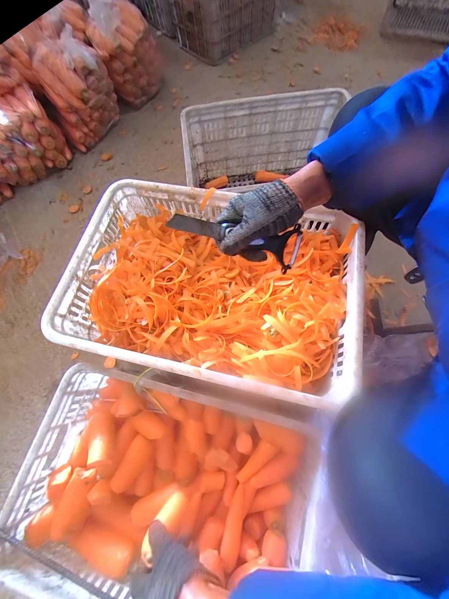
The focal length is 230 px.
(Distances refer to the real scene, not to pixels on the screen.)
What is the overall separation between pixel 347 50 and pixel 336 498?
72.91 inches

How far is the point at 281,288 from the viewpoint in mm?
537

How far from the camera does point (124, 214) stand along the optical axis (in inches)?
25.68

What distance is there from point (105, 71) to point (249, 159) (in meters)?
0.912

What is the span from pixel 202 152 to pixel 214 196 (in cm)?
45.0

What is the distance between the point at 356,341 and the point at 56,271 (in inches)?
41.12

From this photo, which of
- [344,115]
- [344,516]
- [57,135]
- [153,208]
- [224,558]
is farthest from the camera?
[57,135]

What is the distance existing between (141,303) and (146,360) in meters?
0.160

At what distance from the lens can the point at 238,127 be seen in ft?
2.589

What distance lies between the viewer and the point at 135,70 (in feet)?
4.127

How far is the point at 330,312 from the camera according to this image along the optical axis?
477 millimetres

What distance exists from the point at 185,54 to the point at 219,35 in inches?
14.51

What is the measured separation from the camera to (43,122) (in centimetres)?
99.7

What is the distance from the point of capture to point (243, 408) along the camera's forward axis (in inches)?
16.92

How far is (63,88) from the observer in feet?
3.323

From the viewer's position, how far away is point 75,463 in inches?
19.54

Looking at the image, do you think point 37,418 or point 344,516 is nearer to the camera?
point 344,516

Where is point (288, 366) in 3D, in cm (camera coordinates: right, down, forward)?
(13.2, 13.9, 47.7)

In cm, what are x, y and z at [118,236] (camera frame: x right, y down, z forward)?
(-29.2, -17.5, 63.9)

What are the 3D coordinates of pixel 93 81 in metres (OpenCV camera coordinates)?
(-0.595, -0.990, 1.051)

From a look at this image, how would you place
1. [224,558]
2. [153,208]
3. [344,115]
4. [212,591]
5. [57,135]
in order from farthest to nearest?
[57,135] > [153,208] > [224,558] > [344,115] > [212,591]
